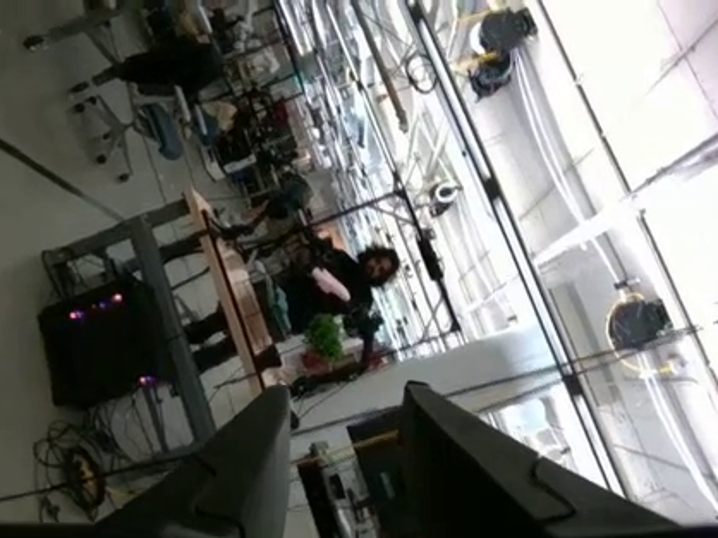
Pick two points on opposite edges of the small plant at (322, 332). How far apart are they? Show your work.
Actual span ≈ 21.2 cm
Edge pixels: (319, 315), (327, 359)
Span in the image = √((327 - 319)² + (359 - 315)²) = 45 px
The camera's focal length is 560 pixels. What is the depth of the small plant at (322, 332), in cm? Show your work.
Depth = focal length · actual span / span in the image = 560 · 21.2 / 45 = 263.8 cm
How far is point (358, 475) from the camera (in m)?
2.509
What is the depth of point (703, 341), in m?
2.905
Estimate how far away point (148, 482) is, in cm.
267.5
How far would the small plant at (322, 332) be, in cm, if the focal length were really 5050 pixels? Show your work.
Depth = focal length · actual span / span in the image = 5050 · 21.2 / 45 = 2379.1 cm
